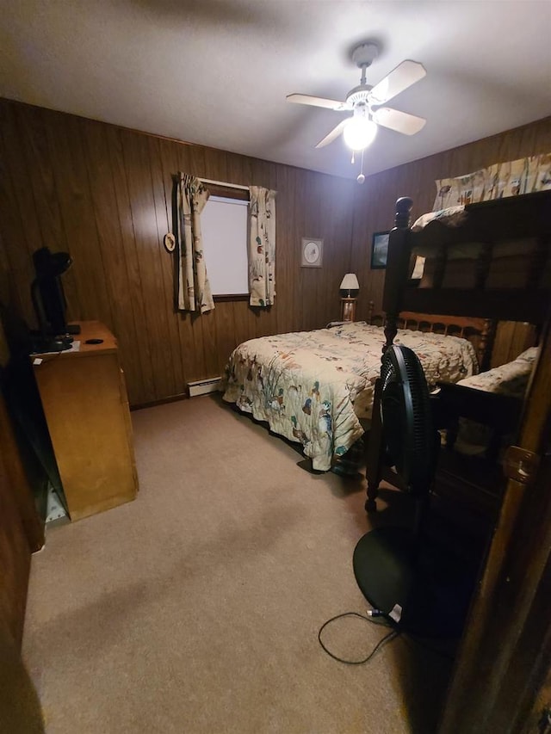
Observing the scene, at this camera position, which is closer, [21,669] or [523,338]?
[21,669]

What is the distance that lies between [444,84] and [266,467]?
2.99 meters

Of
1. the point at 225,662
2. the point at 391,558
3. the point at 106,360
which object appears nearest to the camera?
the point at 225,662

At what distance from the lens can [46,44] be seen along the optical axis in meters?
1.71

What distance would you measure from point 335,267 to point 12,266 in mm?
3601

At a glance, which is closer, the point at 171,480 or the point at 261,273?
the point at 171,480

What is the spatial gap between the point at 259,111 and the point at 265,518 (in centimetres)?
301

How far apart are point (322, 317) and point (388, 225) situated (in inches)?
57.3

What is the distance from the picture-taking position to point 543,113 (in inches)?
98.2

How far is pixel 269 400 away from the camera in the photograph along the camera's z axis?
2.53m

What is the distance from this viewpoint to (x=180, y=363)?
3346 millimetres

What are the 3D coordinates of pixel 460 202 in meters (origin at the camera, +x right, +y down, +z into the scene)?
(1.92, -1.71, 3.13)

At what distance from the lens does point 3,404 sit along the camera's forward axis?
56.2 inches

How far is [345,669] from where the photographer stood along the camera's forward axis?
1036mm

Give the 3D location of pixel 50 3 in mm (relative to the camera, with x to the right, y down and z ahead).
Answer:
(-1095, -1771, 1461)

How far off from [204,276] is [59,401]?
2.02 metres

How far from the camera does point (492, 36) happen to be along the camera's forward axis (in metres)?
1.69

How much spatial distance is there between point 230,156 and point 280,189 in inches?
26.8

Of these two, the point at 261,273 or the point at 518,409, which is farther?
the point at 261,273

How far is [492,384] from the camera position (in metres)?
1.81

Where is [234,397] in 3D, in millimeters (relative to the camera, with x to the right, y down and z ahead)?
(-421, 310, 3090)

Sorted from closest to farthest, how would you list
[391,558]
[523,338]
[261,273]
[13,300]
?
[391,558]
[13,300]
[523,338]
[261,273]

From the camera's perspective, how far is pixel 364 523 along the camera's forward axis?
5.36ft
